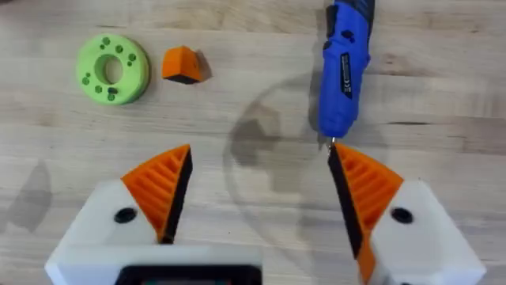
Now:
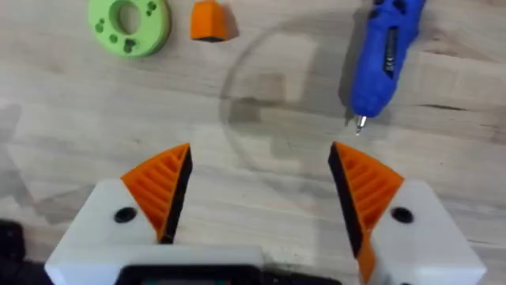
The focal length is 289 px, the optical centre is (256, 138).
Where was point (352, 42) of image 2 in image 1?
[314, 73]
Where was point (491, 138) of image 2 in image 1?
[461, 148]
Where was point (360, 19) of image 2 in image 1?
[318, 52]
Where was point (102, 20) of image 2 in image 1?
[88, 73]
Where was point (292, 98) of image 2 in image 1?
[267, 128]
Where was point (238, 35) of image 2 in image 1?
[211, 76]
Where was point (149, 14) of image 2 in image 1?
[129, 65]
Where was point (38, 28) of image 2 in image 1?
[32, 88]
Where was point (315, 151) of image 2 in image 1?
[295, 178]
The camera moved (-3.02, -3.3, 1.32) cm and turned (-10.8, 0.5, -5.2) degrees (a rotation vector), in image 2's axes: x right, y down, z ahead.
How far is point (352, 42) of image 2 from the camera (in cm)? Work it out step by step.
Match in image 1: (314, 73)
Lens distortion: small
Corrected for the turn = (314, 73) rotated by (10.8, -0.5, 5.2) degrees = (323, 19)
Parallax in x = 323 − 352 = -29 px
Pixels from centre = 323 − 256 = 67 px
Depth = (focal length × move right − pixels from centre × move ahead) ÷ parallax = (289 × (-3.02) − 67 × 1.32) ÷ (-29) = (-872.78 − 88.44) ÷ (-29) = -961.22 ÷ (-29) = 33.1 cm
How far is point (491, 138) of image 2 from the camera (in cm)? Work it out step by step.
Match in image 1: (461, 148)
Lens distortion: small
Corrected for the turn = (461, 148) rotated by (10.8, -0.5, 5.2) degrees = (459, 112)
Parallax in x = 459 − 491 = -32 px
Pixels from centre = 459 − 256 = 203 px
Depth = (focal length × move right − pixels from centre × move ahead) ÷ parallax = (289 × (-3.02) − 203 × 1.32) ÷ (-32) = (-872.78 − 267.96) ÷ (-32) = -1140.74 ÷ (-32) = 35.6 cm
